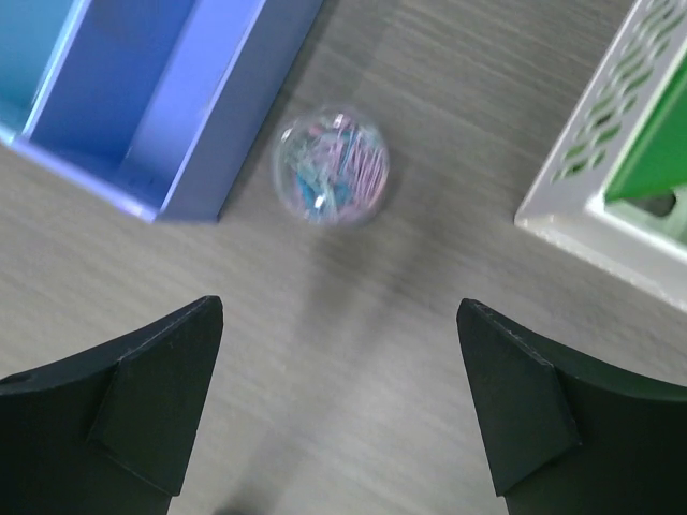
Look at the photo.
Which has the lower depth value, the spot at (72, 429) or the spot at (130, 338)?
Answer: The spot at (72, 429).
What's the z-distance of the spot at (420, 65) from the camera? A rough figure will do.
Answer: 0.24 m.
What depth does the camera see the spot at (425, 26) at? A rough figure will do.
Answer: 0.24 m.
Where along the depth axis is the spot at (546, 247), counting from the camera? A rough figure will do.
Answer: 0.24 m.
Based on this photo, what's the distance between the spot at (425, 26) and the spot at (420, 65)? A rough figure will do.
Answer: 0.02 m.
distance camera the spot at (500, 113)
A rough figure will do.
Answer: 0.24 m.
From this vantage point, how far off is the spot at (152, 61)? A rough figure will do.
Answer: 0.24 m.
